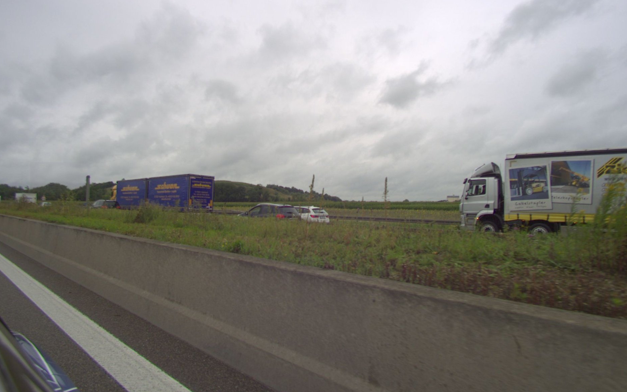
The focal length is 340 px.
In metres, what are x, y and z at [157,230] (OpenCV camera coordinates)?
(-3.10, 0.66, 6.62)

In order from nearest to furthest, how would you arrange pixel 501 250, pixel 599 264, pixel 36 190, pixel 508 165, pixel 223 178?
pixel 599 264
pixel 501 250
pixel 508 165
pixel 223 178
pixel 36 190

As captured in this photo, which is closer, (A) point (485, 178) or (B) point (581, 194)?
(B) point (581, 194)

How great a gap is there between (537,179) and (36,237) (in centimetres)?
1828

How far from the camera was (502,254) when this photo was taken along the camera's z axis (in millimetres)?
3227

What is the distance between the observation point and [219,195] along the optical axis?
98.4 ft

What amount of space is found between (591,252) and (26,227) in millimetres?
12701

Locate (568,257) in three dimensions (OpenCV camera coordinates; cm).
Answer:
(240, 56, 319)

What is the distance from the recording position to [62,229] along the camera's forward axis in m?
7.01

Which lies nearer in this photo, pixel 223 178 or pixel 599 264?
pixel 599 264

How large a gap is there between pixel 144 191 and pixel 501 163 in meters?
32.1

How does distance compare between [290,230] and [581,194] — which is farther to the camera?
[290,230]

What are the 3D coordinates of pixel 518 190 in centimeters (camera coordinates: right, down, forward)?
(951, -24, 1573)

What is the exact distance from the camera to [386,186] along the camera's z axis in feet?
13.7

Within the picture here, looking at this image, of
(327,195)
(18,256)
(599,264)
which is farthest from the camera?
(18,256)

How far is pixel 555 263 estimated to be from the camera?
295 centimetres

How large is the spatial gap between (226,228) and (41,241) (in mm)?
5358

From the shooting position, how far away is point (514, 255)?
3172mm

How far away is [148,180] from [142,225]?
29263 mm

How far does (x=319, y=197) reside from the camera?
188 inches

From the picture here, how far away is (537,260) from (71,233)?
25.3 ft

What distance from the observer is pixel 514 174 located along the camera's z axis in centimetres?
1570

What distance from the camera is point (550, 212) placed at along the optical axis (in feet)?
48.0
